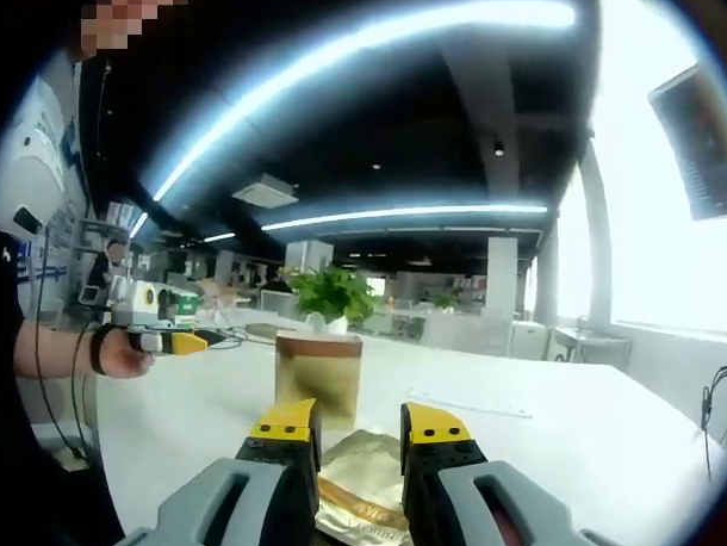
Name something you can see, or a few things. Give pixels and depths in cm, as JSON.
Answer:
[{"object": "box", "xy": [318, 376], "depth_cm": 34.6}]

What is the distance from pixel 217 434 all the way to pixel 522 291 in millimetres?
5785

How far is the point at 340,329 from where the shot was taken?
102.8 centimetres

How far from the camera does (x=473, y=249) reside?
213.11 inches

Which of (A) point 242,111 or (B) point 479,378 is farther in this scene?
(A) point 242,111

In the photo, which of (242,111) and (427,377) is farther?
(242,111)

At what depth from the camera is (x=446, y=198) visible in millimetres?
3740

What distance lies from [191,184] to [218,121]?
6.298 ft

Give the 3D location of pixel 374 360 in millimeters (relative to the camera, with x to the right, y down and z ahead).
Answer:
(37, 291, 806)

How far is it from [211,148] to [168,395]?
3602 mm

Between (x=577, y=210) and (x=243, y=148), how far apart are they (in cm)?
447.7

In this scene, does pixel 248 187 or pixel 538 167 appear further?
pixel 248 187

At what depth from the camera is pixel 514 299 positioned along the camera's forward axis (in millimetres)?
4620

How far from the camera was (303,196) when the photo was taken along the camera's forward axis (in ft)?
13.42

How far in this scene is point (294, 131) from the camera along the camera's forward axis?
2.60 meters

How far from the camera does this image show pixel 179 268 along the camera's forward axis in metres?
5.00

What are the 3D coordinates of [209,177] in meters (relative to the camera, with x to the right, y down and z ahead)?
(-2.566, -1.617, 3.415)

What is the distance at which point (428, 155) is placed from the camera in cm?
284.4
